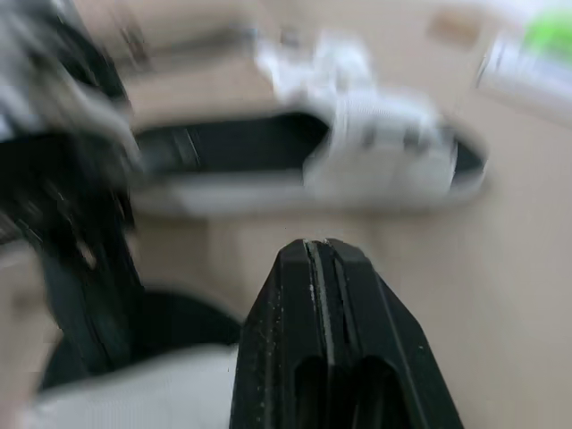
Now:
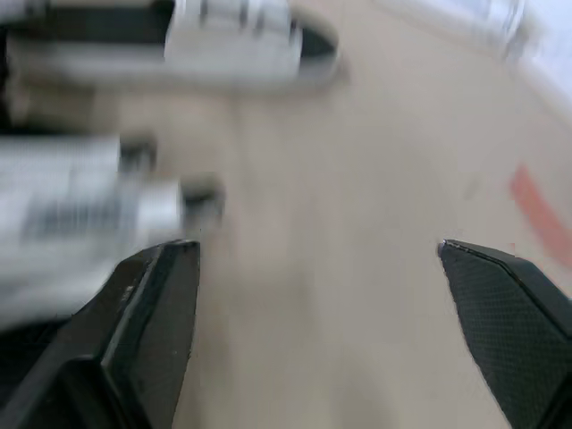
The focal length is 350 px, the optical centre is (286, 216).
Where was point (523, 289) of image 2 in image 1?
on the gripper
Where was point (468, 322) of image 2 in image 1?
on the gripper
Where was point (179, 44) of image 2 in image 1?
[325, 168]
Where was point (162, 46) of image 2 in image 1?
[299, 171]
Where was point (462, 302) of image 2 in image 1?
on the gripper
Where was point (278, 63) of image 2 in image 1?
[432, 181]
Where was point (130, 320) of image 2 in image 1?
on the gripper
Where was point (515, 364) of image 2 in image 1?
on the gripper
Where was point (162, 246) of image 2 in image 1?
on the gripper
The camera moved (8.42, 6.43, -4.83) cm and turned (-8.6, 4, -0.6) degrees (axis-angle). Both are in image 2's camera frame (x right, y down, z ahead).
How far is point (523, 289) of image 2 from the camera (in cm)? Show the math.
Same point in image 1: it moves with the camera, so can't triangulate
Depth by eye ≈ 6.8 cm
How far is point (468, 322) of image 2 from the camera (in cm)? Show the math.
Same point in image 1: it moves with the camera, so can't triangulate
Depth by eye ≈ 8.9 cm
